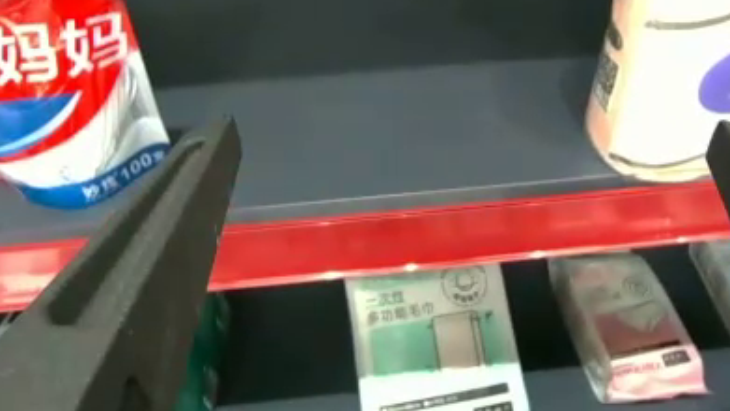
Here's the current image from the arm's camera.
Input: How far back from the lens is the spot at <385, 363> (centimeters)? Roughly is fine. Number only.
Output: 64
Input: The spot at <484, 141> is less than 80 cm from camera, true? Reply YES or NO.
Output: YES.
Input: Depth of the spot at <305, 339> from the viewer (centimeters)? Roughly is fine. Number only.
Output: 74
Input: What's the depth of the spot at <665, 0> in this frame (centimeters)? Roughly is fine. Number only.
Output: 28
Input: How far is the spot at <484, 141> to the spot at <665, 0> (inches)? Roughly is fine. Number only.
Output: 6
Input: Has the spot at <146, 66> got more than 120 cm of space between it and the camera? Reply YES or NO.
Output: NO.
